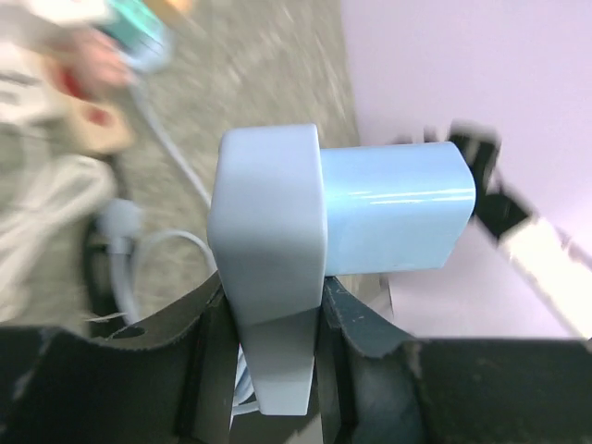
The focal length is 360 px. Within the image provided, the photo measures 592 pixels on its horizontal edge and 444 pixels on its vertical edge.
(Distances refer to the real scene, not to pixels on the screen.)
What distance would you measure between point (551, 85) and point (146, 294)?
71.4 centimetres

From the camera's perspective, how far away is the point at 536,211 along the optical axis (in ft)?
2.153

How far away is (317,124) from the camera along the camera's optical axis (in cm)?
68.8

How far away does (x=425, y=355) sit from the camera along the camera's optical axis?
0.122 feet

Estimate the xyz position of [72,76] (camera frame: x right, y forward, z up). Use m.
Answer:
(-0.196, 0.316, 0.131)

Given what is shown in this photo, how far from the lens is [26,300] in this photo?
12.05 inches

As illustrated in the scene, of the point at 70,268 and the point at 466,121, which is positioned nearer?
the point at 70,268

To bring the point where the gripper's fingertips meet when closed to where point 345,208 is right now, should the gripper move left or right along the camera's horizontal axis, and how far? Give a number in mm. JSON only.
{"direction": "right", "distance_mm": 20}

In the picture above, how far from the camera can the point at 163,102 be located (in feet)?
1.396

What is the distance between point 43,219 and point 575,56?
77.8 centimetres

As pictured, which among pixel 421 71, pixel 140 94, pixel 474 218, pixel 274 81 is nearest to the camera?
pixel 140 94

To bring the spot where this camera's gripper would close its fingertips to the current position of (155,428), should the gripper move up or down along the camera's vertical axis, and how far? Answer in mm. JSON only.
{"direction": "down", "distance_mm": 19}

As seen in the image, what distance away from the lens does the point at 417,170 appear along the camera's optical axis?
0.342 feet

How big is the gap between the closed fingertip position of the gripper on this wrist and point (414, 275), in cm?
74.9

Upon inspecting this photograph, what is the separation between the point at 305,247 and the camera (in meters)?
0.083

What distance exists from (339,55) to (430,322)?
633 mm

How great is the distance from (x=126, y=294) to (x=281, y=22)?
51.7cm

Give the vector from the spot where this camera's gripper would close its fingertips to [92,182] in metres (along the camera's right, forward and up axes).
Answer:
(-0.177, 0.175, 0.055)

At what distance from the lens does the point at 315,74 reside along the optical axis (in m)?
0.695

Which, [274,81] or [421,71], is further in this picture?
[421,71]

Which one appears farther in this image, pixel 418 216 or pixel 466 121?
pixel 466 121

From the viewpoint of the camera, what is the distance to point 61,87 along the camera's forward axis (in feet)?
1.026

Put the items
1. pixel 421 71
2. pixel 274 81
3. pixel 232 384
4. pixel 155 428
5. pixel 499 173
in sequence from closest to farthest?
pixel 155 428
pixel 232 384
pixel 274 81
pixel 499 173
pixel 421 71

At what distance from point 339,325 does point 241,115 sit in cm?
48.9

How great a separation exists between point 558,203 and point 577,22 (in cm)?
29.3

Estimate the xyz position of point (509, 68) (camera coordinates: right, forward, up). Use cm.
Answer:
(38.6, 64.5, 28.0)

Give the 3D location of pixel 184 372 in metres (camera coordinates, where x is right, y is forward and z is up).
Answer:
(-0.022, 0.071, -0.029)
